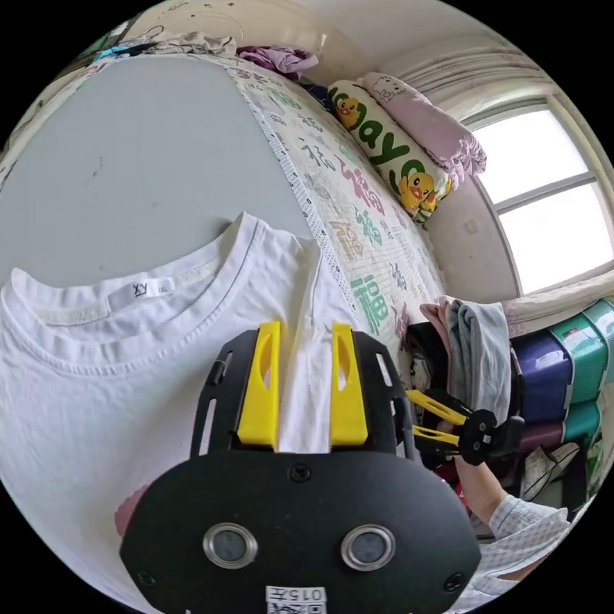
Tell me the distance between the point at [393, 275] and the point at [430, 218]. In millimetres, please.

Roughly 1370 millimeters in a straight line.

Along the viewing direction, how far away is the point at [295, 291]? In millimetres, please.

It's about 257 millimeters away.

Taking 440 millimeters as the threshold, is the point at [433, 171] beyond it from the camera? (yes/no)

yes

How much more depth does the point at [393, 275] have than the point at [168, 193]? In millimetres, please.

It's 357 millimeters deeper.

